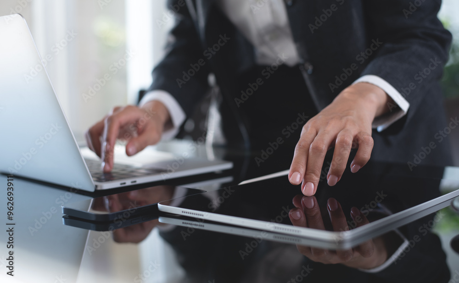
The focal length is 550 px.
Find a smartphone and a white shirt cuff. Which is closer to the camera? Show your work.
Smartphone: pixel (121, 208), depth ≈ 46.2 cm
White shirt cuff: pixel (394, 95), depth ≈ 62.2 cm
Comparison: 46.2 < 62.2
Closer: smartphone
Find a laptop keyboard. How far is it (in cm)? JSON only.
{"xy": [117, 171], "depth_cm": 61.0}
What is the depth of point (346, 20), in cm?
74.5
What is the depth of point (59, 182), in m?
0.560
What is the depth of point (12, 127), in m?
0.521
